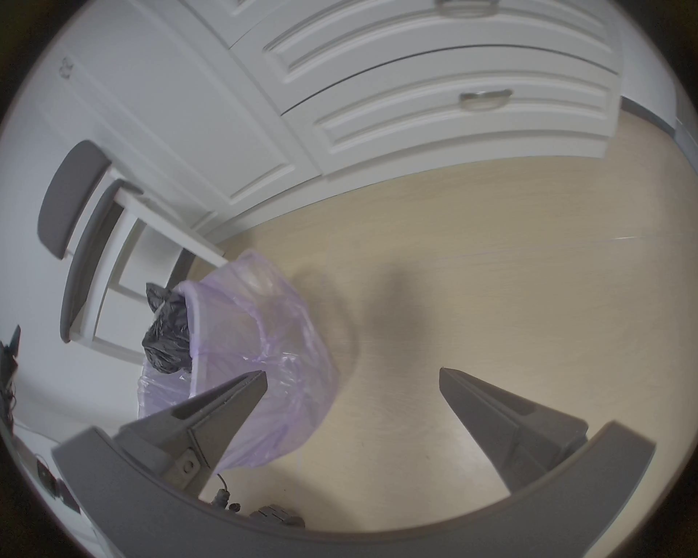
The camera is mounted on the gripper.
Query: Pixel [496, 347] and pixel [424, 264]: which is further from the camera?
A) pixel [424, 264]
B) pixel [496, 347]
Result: A
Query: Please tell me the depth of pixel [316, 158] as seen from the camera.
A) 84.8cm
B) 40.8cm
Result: B
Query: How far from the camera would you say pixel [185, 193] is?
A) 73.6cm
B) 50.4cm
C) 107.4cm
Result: B
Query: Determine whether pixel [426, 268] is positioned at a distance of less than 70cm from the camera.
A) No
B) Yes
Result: B
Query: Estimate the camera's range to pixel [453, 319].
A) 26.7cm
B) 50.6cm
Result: A
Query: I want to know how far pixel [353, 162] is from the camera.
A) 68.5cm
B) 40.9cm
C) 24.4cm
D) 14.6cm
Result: B
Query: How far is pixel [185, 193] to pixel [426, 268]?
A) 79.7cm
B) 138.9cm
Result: A
